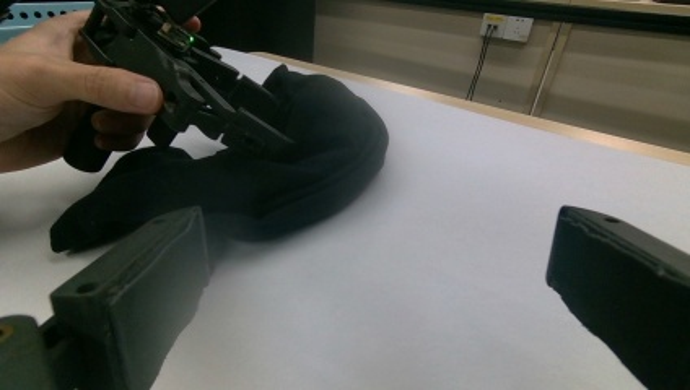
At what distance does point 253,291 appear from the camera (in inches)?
7.40

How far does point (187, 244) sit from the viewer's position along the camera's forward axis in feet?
0.263

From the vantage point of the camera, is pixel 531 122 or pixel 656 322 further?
pixel 531 122

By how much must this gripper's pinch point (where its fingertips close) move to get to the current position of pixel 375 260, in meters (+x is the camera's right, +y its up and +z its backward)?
(0.010, -0.033, -0.100)

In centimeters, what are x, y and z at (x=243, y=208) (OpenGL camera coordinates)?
(-6.1, -0.9, -21.3)

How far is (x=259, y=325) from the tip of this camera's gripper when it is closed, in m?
0.096

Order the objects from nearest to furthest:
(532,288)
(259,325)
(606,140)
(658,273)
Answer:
(658,273) → (259,325) → (532,288) → (606,140)

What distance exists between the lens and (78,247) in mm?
207

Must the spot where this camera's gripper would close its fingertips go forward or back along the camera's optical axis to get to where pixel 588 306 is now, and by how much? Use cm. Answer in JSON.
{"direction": "back", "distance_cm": 3.3}

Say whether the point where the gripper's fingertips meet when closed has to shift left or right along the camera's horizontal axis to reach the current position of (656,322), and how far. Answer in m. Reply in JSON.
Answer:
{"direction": "right", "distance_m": 0.048}

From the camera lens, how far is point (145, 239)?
7.2cm

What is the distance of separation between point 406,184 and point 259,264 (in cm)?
13.5

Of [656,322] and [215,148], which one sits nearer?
[656,322]

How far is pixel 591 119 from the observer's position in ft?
4.291

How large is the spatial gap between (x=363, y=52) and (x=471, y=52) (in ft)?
1.596

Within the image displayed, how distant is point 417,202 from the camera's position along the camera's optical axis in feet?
0.869

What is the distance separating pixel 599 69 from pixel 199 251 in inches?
60.41

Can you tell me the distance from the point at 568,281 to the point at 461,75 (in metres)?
1.533

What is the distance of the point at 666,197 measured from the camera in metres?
0.284

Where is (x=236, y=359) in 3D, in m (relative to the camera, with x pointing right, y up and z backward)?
(-0.048, -0.074, -0.156)

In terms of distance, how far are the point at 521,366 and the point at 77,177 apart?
32.1cm

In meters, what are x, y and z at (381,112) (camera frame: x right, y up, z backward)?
(0.043, 0.094, -0.410)

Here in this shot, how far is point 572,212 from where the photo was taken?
3.34 inches

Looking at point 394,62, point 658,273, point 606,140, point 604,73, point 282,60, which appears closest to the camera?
point 658,273

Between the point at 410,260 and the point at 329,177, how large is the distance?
7.3 cm

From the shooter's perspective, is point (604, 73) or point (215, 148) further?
point (604, 73)

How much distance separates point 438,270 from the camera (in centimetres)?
20.8
